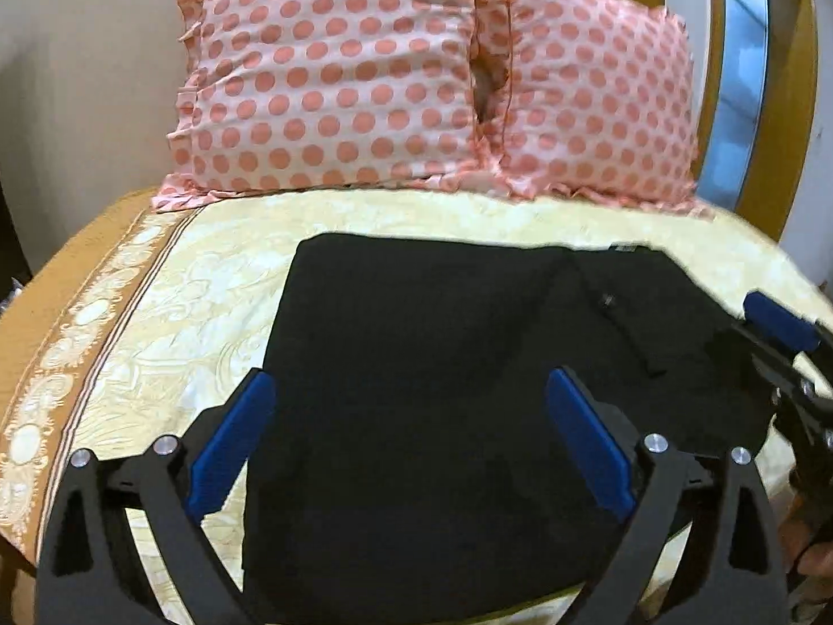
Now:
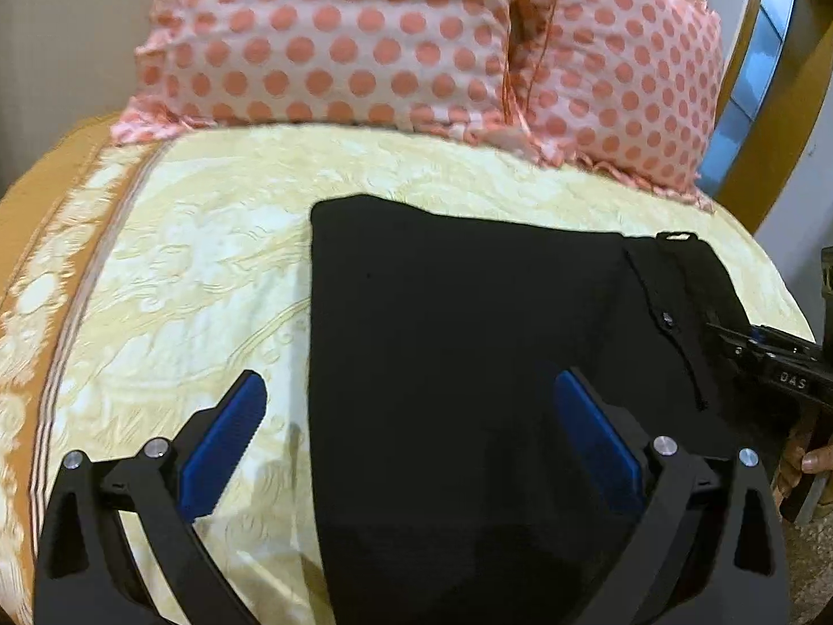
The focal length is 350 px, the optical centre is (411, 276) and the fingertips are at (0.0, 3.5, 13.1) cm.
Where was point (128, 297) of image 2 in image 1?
[161, 313]
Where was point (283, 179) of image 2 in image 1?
[282, 233]
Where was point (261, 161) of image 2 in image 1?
[268, 221]
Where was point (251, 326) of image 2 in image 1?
[245, 327]
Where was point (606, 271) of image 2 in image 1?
[552, 280]
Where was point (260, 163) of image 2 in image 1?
[266, 222]
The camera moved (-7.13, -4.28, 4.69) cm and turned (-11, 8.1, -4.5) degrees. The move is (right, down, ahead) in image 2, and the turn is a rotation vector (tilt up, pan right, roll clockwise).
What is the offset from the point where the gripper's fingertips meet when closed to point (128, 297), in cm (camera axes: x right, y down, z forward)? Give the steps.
In image 1: (161, 313)
Lens distortion: noticeable, but triangulation still works here
With the camera's turn undone = (161, 313) rotated by (11, -8.1, 4.5) degrees = (76, 222)
Parallax in y = 222 - 297 = -75 px
Pixels from centre = 222 - 276 = -54 px
Depth = (focal length * move down - pixels from centre * move ahead) / parallax = (350 * (-4.28) - (-54) * 4.69) / (-75) = (-1498 - (-253.26)) / (-75) = -1244.74 / (-75) = 16.6 cm
Right of the camera ≈ -17.8 cm
Down from the camera ≈ 1.3 cm
Offset = (right, down, depth) - fingertips = (-17.8, 1.3, 16.6) - (0.0, 3.5, 13.1) = (-17.8, -2.2, 3.5) cm
Is that point where the fingertips would close? no
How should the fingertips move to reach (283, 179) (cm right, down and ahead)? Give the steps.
In image 1: (282, 233)
Lens distortion: small
With the camera's turn undone = (282, 233) rotated by (11, -8.1, 4.5) degrees = (221, 143)
Parallax in x = 221 - 283 = -62 px
Pixels from centre = 221 - 411 = -190 px
Depth = (focal length * move right - pixels from centre * move ahead) / parallax = (350 * (-7.13) - (-190) * 4.69) / (-62) = (-2495.5 - (-891.1)) / (-62) = -1604.4 / (-62) = 25.9 cm
Right of the camera ≈ -10.3 cm
Down from the camera ≈ -7.8 cm
Offset = (right, down, depth) - fingertips = (-10.3, -7.8, 25.9) - (0.0, 3.5, 13.1) = (-10.3, -11.3, 12.8) cm
Is that point where the fingertips would close? no
